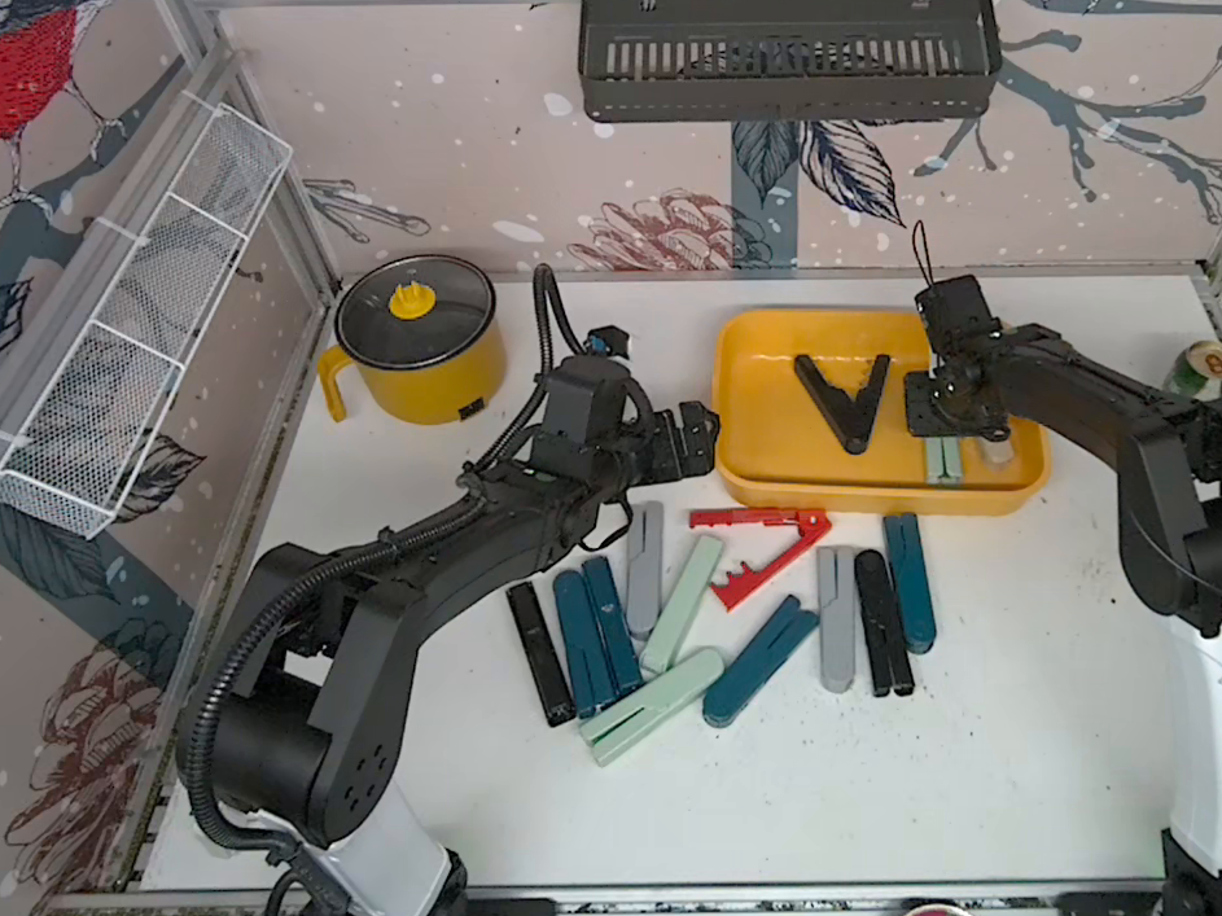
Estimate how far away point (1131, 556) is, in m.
0.63
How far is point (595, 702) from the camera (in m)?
0.86
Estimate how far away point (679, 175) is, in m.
1.18
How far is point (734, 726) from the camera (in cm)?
86.0
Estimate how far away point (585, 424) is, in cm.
72.0
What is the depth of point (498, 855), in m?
0.80
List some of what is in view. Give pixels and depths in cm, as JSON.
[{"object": "dark teal right pruning pliers", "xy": [906, 556], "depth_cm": 95.1}, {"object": "red open pruning pliers", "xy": [745, 584], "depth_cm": 93.9}, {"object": "black middle pruning pliers", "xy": [888, 658], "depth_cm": 88.7}, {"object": "green white small bottle", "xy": [1205, 368], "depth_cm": 99.3}, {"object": "dark teal angled pruning pliers", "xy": [789, 622], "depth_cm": 91.0}, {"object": "black left pruning pliers", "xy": [533, 625], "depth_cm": 90.0}]
